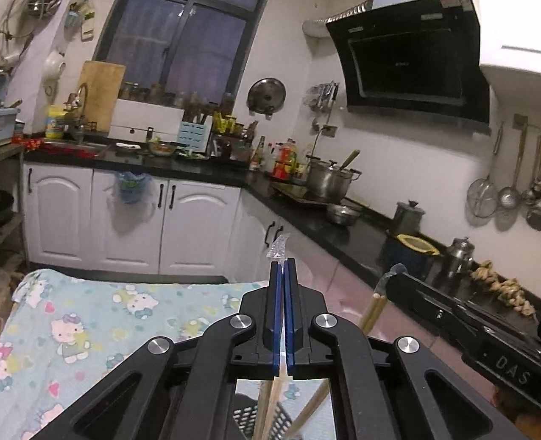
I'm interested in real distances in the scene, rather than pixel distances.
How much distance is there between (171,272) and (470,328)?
1.558 metres

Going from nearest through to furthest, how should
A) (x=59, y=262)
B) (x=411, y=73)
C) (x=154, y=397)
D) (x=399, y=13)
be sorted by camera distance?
(x=154, y=397) < (x=399, y=13) < (x=411, y=73) < (x=59, y=262)

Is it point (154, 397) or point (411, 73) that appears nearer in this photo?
point (154, 397)

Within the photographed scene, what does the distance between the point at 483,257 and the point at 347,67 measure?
3.987 feet

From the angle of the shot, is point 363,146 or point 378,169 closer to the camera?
point 378,169

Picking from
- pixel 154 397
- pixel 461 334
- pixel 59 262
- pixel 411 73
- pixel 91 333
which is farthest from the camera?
pixel 59 262

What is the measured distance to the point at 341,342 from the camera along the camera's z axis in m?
0.067

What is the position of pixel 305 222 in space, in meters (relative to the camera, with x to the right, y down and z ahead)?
(0.125, 0.011, 0.943)

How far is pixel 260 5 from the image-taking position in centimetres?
157.4

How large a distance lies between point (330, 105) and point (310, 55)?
59.4 centimetres

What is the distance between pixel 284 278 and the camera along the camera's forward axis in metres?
0.107

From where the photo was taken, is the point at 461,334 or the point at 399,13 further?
the point at 399,13

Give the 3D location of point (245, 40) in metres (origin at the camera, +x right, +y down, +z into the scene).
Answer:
(-0.208, -1.392, 1.680)

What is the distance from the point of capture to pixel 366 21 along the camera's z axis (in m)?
0.929

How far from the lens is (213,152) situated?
5.763 feet

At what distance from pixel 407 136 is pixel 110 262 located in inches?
68.58

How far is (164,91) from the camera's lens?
5.237ft

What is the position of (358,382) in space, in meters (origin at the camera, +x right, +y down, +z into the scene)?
(0.021, 0.040, 0.052)

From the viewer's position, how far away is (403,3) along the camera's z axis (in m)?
0.694

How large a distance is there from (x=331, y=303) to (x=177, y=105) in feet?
5.280

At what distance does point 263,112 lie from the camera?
1.882 m

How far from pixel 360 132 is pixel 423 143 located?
1.502 ft

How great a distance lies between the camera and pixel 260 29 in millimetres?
1623
